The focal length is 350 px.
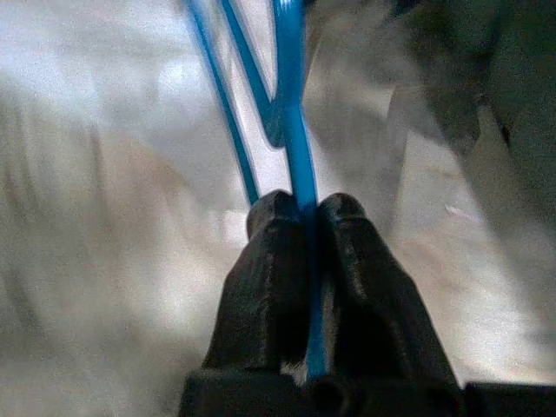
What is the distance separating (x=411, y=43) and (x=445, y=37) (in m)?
0.10

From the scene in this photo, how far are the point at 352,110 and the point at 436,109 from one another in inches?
8.67

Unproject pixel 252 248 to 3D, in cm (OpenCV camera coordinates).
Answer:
(-0.5, 0.8, 7.3)

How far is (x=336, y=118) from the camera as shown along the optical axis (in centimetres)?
94.6

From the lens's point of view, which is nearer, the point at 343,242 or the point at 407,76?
the point at 343,242

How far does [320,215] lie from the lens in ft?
0.29

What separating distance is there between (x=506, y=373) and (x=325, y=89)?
0.79 m

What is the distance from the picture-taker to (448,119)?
2.997 ft

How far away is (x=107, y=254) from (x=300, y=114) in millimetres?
903

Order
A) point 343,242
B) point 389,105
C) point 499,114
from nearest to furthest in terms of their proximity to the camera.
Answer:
point 343,242
point 499,114
point 389,105

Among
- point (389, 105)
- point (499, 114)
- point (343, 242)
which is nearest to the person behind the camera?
point (343, 242)

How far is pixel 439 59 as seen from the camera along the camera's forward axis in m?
0.99

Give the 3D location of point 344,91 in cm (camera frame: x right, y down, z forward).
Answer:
(18.7, -32.6, 97.9)

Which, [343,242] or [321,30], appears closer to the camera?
[343,242]

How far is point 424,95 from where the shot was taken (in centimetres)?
94.7

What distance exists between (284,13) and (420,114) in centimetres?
95.0

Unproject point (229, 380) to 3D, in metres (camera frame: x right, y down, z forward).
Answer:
(-0.008, 0.028, 0.057)

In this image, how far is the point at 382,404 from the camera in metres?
0.06

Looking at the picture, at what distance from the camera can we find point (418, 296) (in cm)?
6.6

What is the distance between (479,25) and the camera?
0.81 m

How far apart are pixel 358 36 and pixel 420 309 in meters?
1.15

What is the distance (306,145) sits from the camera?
0.09m

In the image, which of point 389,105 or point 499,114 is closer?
point 499,114
